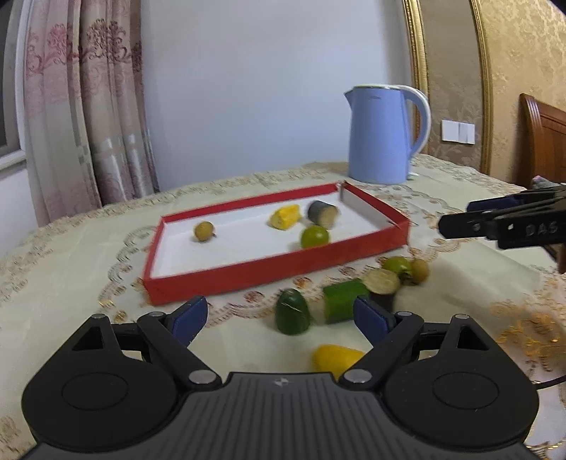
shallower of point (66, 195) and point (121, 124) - Point (66, 195)
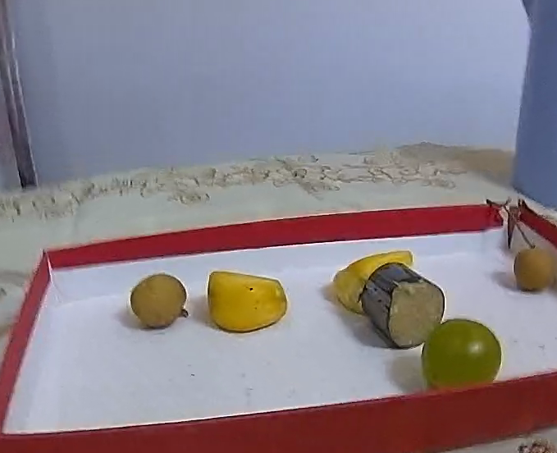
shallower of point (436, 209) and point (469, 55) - Point (436, 209)
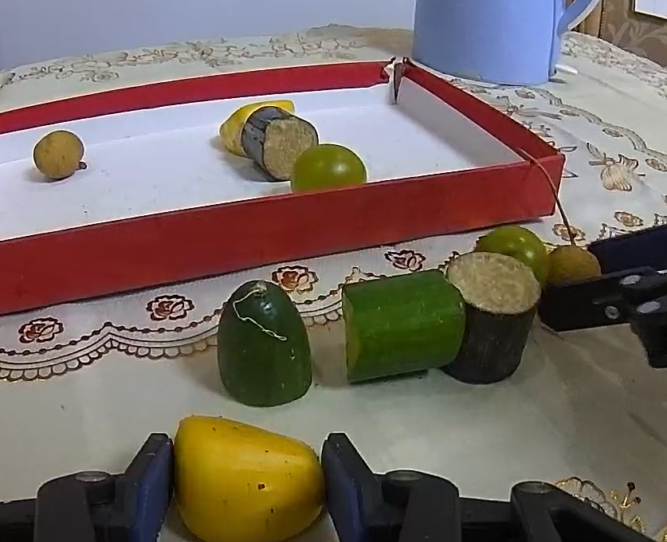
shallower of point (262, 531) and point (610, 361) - Point (262, 531)
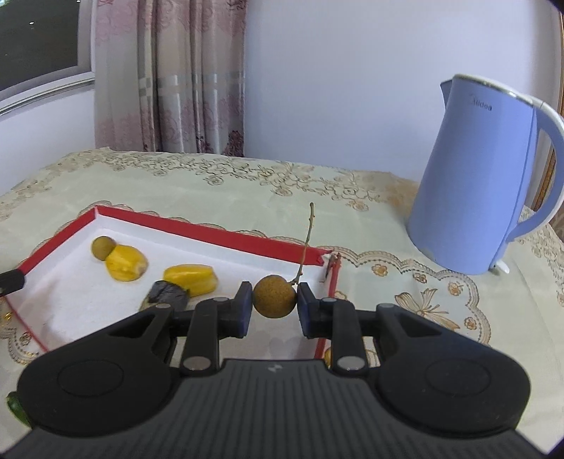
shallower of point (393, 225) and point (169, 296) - Point (169, 296)
